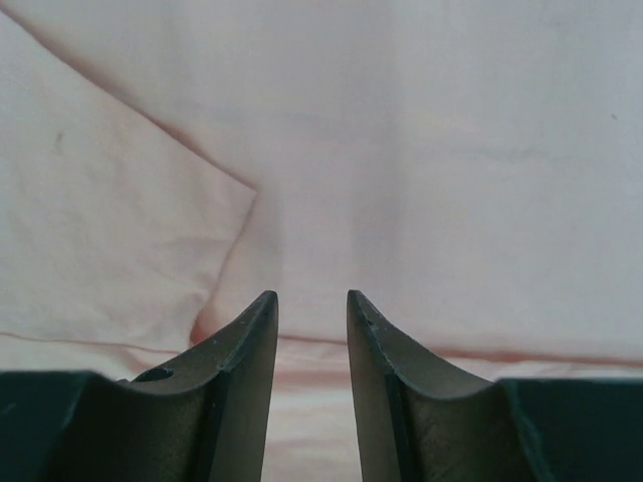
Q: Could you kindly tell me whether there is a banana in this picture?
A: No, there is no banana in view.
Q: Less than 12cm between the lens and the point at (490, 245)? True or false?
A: false
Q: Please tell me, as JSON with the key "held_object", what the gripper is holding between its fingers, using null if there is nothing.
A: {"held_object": null}
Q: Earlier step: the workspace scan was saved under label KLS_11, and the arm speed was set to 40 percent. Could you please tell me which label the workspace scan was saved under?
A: KLS_11
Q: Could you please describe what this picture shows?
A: Two dark gripper fingers are above a pale pinkish cloth, with a folded-over or overlapping piece of fabric on the left.
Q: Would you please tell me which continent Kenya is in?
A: Africa
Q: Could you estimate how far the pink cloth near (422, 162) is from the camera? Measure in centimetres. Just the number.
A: 23.4
